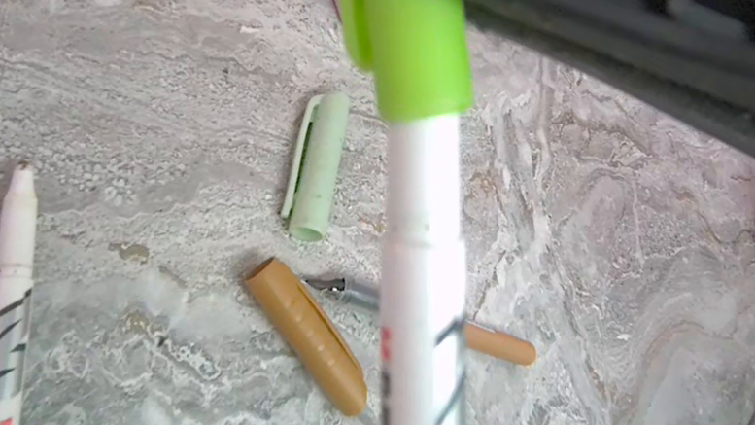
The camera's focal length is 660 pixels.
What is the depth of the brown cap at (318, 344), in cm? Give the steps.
Physical size ≈ 6.0 cm
Edge pixels: (260, 265), (364, 407)
Size in pixels = √((364 − 260)² + (407 − 265)²) = 176 px
Depth = focal length × physical size ÷ size in pixels = 660 × 6.0 ÷ 176 = 22.5 cm
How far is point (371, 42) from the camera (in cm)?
7.5
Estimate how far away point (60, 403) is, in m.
0.175
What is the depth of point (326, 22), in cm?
28.5
